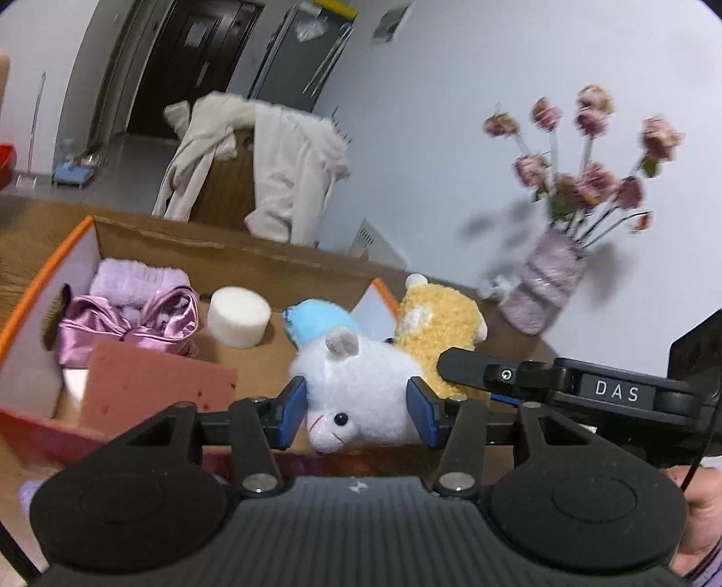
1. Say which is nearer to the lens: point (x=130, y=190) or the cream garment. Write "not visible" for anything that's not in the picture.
the cream garment
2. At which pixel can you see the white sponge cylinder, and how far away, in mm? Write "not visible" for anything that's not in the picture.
(x=239, y=316), 293 millimetres
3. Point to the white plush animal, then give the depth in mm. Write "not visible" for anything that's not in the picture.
(x=361, y=389), 142 millimetres
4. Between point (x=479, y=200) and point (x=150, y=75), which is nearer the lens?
point (x=479, y=200)
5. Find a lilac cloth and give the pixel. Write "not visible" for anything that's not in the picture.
(x=136, y=278)
